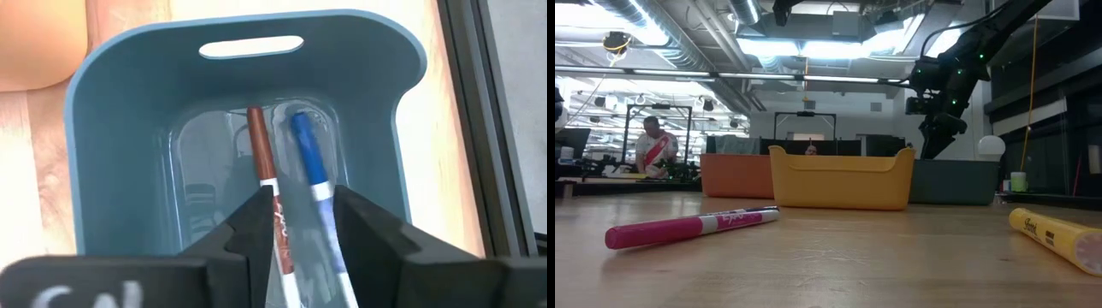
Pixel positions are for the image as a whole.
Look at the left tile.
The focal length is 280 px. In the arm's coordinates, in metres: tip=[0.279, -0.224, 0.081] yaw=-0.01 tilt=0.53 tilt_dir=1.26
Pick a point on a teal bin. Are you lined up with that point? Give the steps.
Teal bin: at (248, 25)
Spot straight below the gripper: (270, 196)
Error right in the image ≈ -0.022 m
Error up in the image ≈ 0.064 m
Image right, in the arm's axes = (cos(yaw), sin(yaw)) = (cos(-0.01), sin(-0.01)) = (1.000, -0.010)
Image up, in the arm's axes = (-sin(yaw), cos(yaw)) = (0.010, 1.000)
Move = error right · image right + error up · image up = -0.022 · (1.000, -0.010) + 0.064 · (0.010, 1.000) = (-0.021, 0.064) m
Goal = tip + move = (0.279, -0.224) + (-0.021, 0.064) = (0.258, -0.160) m
Distance to move = √((-0.021)² + 0.064²) = 0.067 m
Lined up (within 0.02 m)? 0.067 ≥ 0.02, so no
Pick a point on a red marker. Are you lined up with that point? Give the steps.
Red marker: at (263, 154)
Spot straight below the gripper: (270, 196)
Error right in the image ≈ -0.007 m
Error up in the image ≈ 0.025 m
Image right, in the arm's axes = (cos(yaw), sin(yaw)) = (cos(-0.01), sin(-0.01)) = (1.000, -0.010)
Image up, in the arm's axes = (-sin(yaw), cos(yaw)) = (0.010, 1.000)
Move = error right · image right + error up · image up = -0.007 · (1.000, -0.010) + 0.025 · (0.010, 1.000) = (-0.007, 0.025) m
Goal = tip + move = (0.279, -0.224) + (-0.007, 0.025) = (0.272, -0.199) m
Distance to move = √((-0.007)² + 0.025²) = 0.026 m
Lined up (within 0.02 m)? 0.026 ≥ 0.02, so no
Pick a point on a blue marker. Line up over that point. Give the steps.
Blue marker: at (305, 154)
Spot straight below the gripper: (270, 196)
Error right in the image ≈ 0.020 m
Error up in the image ≈ 0.025 m
Image right, in the arm's axes = (cos(yaw), sin(yaw)) = (cos(-0.01), sin(-0.01)) = (1.000, -0.010)
Image up, in the arm's axes = (-sin(yaw), cos(yaw)) = (0.010, 1.000)
Move = error right · image right + error up · image up = 0.020 · (1.000, -0.010) + 0.025 · (0.010, 1.000) = (0.020, 0.025) m
Goal = tip + move = (0.279, -0.224) + (0.020, 0.025) = (0.299, -0.199) m
Distance to move = √(0.020² + 0.025²) = 0.032 m
Already lined up (within 0.02 m)? 0.032 ≥ 0.02, so no
